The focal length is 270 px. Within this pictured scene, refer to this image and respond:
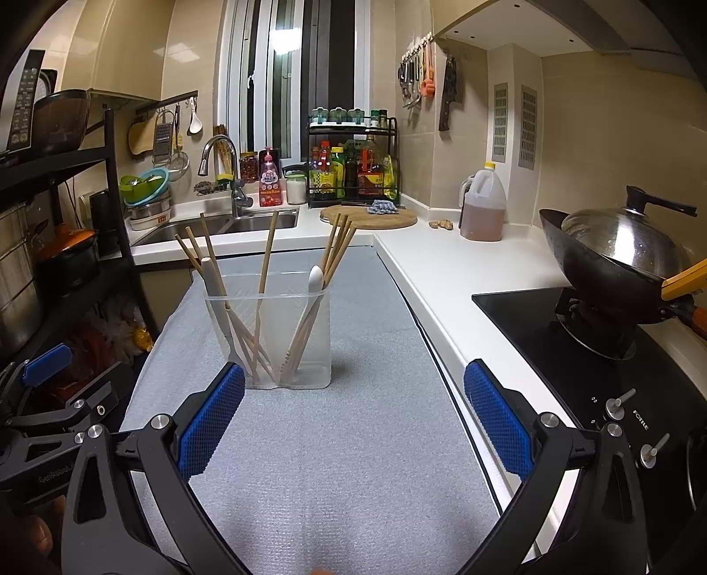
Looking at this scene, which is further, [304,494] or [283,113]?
[283,113]

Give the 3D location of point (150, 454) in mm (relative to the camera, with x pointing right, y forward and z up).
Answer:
(-58, 50, -48)

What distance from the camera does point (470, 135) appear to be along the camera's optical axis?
30.14 inches

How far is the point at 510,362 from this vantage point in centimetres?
31.2

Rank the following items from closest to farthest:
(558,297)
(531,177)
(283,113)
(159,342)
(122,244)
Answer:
(159,342) < (558,297) < (122,244) < (531,177) < (283,113)

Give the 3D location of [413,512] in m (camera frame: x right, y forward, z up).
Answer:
(0.060, 0.197, -0.222)

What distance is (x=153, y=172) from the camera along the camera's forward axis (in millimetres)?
976

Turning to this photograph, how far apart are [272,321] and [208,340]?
0.734ft

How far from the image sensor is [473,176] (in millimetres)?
791

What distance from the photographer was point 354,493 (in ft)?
0.72

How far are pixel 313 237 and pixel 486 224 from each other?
1.721ft

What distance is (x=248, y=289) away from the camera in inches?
12.50

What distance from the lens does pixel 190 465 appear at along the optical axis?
6.1 cm

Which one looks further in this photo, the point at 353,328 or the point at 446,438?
the point at 353,328

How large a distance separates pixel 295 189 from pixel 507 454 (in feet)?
4.07

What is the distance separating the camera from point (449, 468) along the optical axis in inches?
9.41

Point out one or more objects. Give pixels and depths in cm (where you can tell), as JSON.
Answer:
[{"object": "oil jug", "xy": [483, 208], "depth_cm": 71.6}, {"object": "spice rack", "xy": [354, 163], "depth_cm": 112.2}, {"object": "round wooden board", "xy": [369, 217], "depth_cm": 88.3}, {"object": "black hob", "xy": [596, 376]}]

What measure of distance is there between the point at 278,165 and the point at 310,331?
111.1 cm
